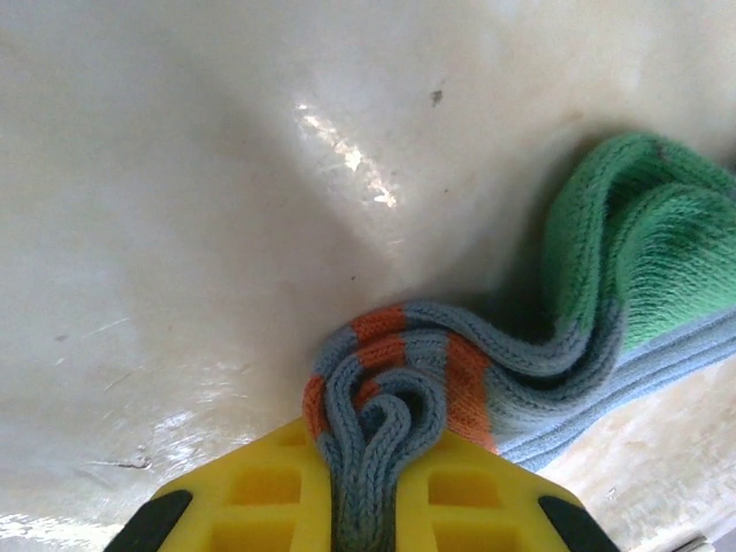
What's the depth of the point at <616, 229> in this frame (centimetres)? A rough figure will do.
9 centimetres
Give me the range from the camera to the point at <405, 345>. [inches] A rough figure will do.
3 inches
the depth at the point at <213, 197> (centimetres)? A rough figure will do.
6 centimetres
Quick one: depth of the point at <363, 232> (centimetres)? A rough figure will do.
7 centimetres
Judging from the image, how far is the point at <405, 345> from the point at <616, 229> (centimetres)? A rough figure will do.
5 centimetres
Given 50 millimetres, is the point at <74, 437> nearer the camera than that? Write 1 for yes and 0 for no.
0
